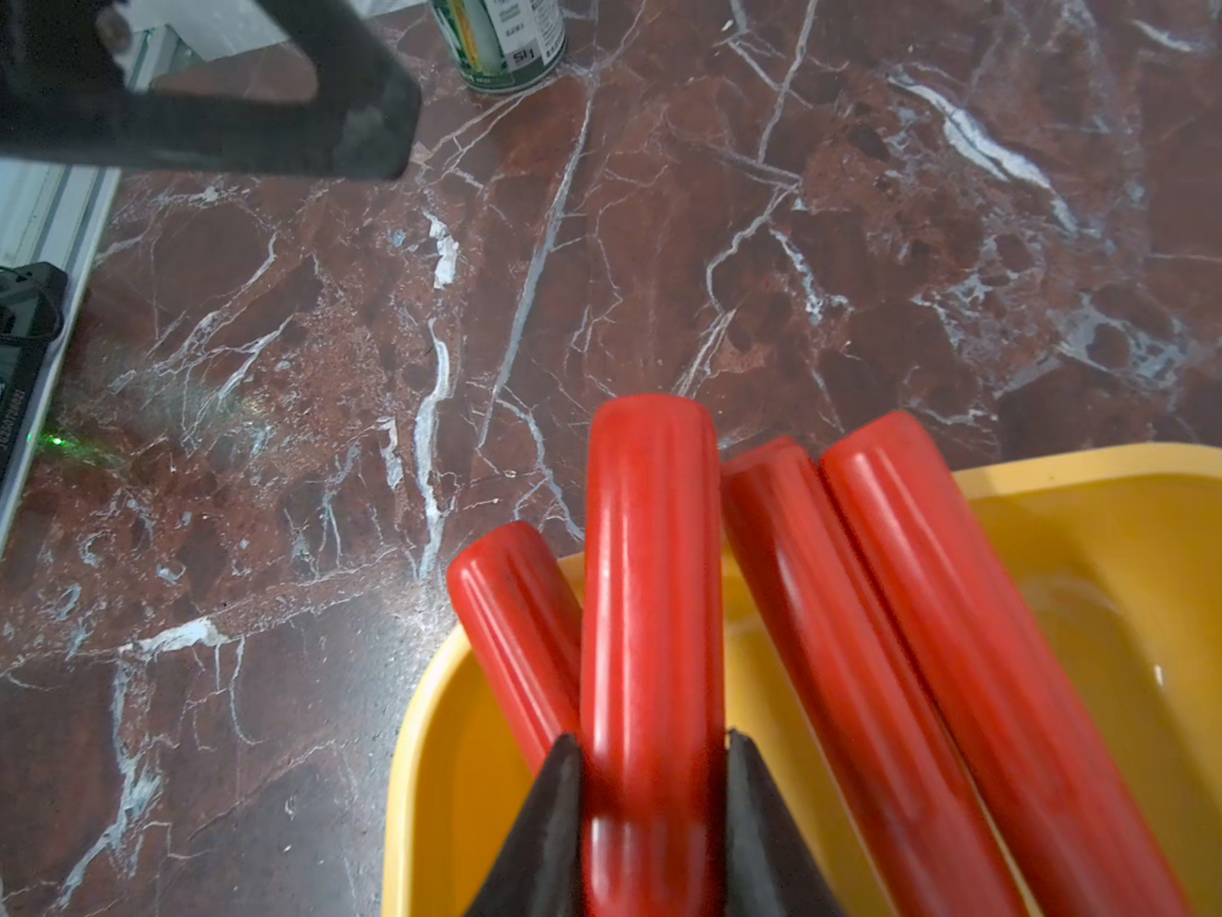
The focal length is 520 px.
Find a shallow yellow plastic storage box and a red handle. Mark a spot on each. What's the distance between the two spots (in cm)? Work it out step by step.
Shallow yellow plastic storage box: pixel (1208, 581), depth ~ 14.3 cm
Red handle: pixel (1045, 772), depth ~ 9.4 cm
Offset in the image plane ~ 8.6 cm
Depth offset = 14.3 - 9.4 = 4.9 cm
Straight-line distance = sqrt(offset in the image plane**2 + depth offset**2) = sqrt(8.6**2 + 4.9**2) = 9.9 cm
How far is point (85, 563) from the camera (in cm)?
25.0
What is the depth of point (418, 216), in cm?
29.4
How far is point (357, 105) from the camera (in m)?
0.082
